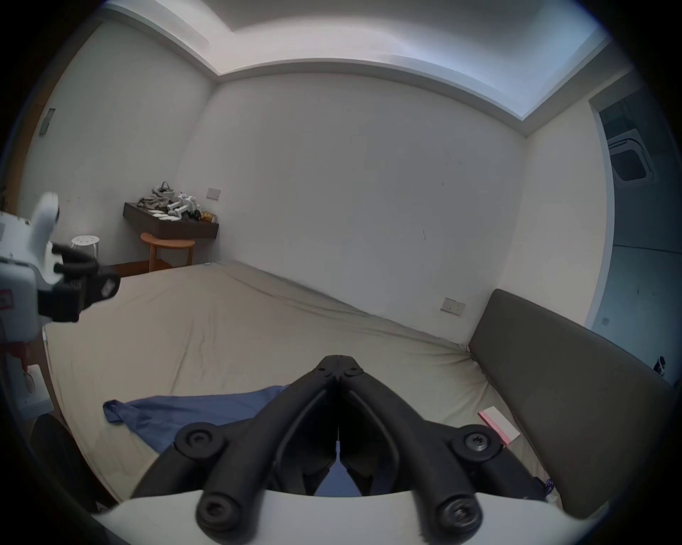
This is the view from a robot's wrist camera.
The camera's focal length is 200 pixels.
The z-distance from the camera to the point at 215,419 is 0.33 meters.
The range from the camera to the point at 345,229 is 1.35 meters.
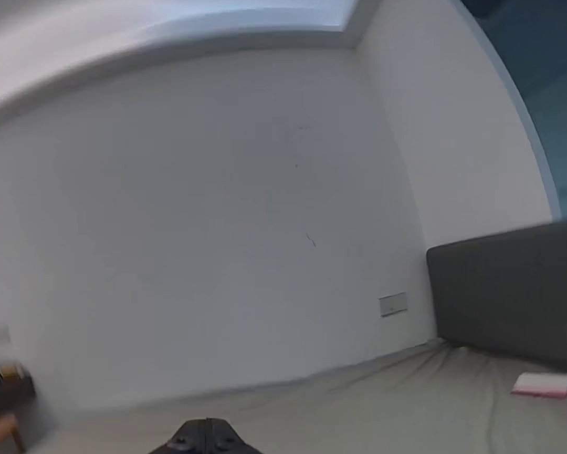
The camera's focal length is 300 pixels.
The z-distance from the camera to the point at 103,190 is 1.33 meters.
The range from the camera to the point at 437,144 is 1.41 meters.
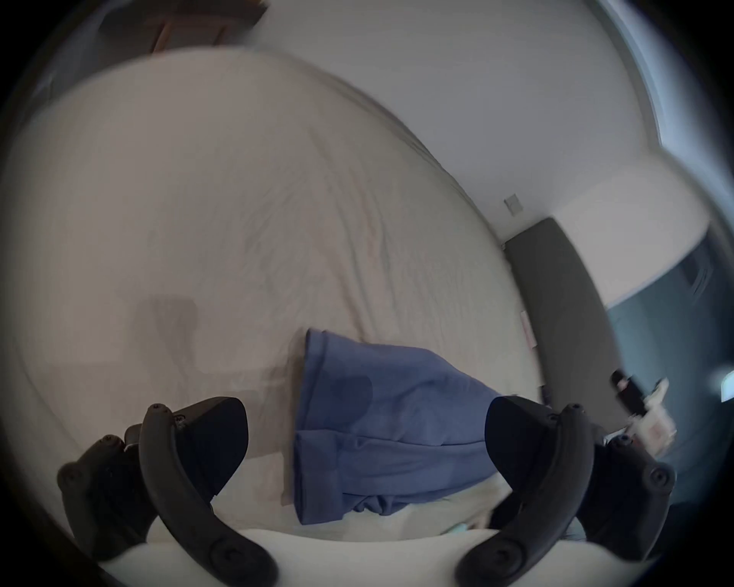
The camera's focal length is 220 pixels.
The z-distance from the camera to the point at 421,263 is 0.33 meters.
The range from the camera to the point at 286,276 is 0.16 meters.
